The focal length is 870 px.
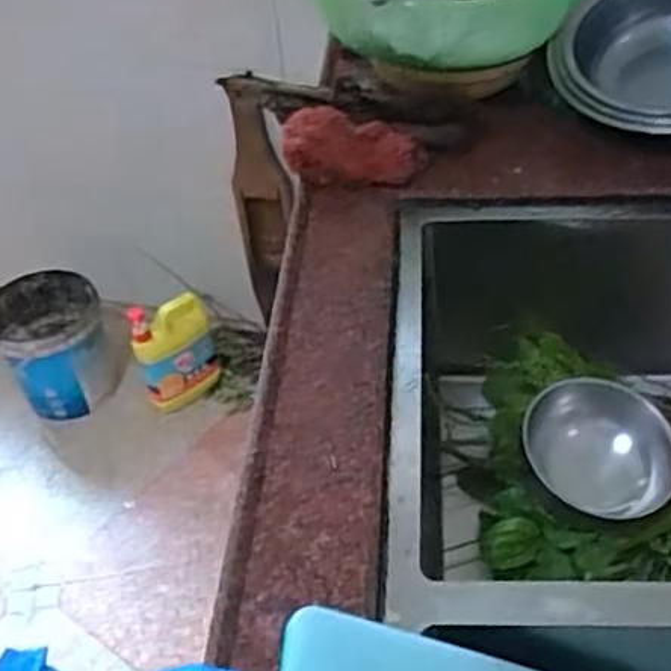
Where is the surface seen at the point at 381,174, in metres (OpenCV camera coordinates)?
(0.045, -0.155, 0.836)

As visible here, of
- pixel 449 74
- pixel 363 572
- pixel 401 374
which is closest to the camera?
pixel 363 572

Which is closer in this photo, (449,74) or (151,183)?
(449,74)

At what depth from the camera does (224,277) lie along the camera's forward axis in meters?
2.212

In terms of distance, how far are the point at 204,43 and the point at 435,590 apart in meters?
1.345

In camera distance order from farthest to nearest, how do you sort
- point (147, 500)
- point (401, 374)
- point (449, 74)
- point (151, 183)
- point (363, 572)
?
point (151, 183), point (147, 500), point (449, 74), point (401, 374), point (363, 572)

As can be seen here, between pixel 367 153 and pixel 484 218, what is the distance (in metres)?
0.127

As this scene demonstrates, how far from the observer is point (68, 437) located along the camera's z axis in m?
1.692

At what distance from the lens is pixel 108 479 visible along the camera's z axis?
1.619 metres

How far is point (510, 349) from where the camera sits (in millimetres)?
885

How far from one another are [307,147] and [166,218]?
1315 millimetres

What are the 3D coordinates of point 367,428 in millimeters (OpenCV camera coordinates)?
(23, 66, 619)

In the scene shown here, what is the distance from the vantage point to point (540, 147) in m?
0.866

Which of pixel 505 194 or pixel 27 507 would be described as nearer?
pixel 505 194

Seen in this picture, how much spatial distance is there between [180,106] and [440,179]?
110.5cm

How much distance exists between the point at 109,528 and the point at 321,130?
0.994 metres

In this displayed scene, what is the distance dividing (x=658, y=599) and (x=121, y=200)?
174.7cm

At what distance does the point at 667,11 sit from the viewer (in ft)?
2.946

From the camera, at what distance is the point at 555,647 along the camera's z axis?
52.4 cm

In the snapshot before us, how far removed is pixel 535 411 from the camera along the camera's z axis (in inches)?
30.72

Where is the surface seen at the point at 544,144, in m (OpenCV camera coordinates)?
(0.212, -0.193, 0.869)

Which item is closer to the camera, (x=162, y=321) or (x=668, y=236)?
(x=668, y=236)

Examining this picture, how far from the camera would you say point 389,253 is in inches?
29.90
